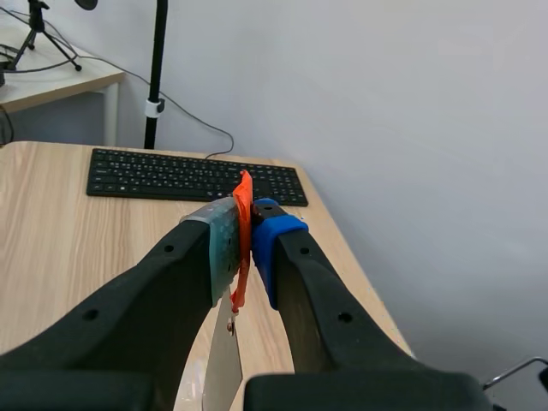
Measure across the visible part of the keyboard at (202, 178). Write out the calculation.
Real size ≈ 40.5 cm
Opposite edges: (89, 172), (301, 185)
Size in the image = √((301 − 89)² + (185 − 172)²) = 212 px
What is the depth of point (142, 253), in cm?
49.8
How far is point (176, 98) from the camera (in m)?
0.851
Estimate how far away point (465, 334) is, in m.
0.878
